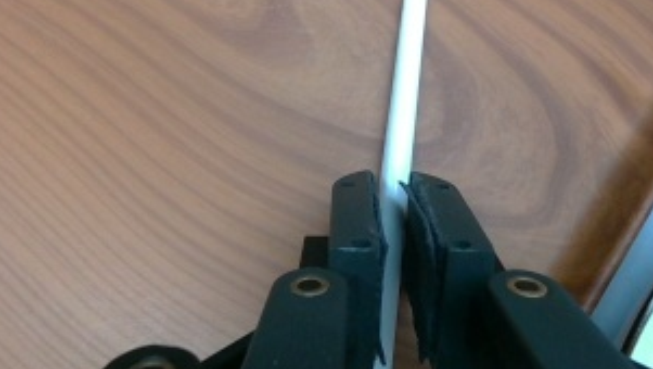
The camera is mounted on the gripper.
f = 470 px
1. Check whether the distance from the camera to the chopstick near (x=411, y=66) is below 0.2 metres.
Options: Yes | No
Yes
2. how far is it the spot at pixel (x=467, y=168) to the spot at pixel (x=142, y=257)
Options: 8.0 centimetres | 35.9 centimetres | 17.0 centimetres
8.0 centimetres
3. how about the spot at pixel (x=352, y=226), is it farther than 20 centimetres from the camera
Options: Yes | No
No
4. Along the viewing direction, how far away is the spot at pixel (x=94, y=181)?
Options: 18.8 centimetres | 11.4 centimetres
11.4 centimetres
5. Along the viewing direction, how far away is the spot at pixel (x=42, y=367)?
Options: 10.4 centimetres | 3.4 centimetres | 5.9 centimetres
10.4 centimetres
